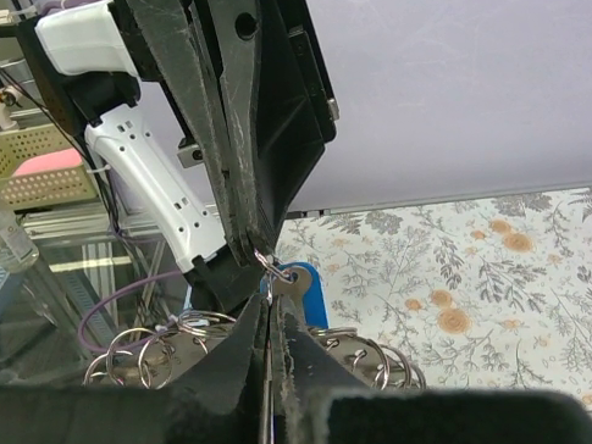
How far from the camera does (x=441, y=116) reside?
2.562ft

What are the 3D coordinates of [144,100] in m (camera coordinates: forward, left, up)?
(0.757, 0.241, 0.193)

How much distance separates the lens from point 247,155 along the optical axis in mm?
163

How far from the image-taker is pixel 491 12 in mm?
685

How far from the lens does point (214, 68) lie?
0.17m

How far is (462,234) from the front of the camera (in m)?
0.73

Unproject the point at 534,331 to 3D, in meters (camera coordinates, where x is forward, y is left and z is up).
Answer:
(0.585, -0.289, -0.133)

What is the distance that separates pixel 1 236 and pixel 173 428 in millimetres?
864

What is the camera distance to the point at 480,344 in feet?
1.90

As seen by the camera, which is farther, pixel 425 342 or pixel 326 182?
pixel 326 182

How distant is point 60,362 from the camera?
2.112 ft

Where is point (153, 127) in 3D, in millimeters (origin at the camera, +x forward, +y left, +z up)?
(785, 236, 156)

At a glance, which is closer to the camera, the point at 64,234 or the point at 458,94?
the point at 458,94

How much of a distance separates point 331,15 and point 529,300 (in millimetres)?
469

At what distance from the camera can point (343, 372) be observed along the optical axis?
0.09m

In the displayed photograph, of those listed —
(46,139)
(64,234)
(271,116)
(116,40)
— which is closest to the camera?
(271,116)

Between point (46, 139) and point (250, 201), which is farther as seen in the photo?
point (46, 139)

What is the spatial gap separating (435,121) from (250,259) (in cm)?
69.1

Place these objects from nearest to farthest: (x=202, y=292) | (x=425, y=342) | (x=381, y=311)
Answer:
(x=202, y=292) → (x=425, y=342) → (x=381, y=311)

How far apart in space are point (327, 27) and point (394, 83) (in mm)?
135

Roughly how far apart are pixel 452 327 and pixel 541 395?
1.996 feet

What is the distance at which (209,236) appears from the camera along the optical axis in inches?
21.15

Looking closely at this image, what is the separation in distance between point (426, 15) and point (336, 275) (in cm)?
38.7
